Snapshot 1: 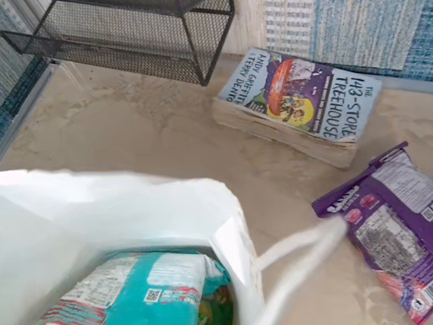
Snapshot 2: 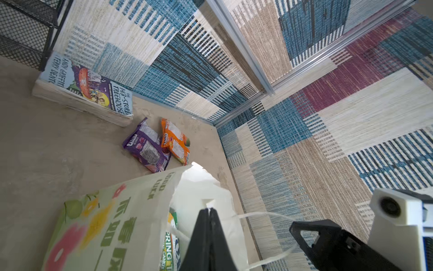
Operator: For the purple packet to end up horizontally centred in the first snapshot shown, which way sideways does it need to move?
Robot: left
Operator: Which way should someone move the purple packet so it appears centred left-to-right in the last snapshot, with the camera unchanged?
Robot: right
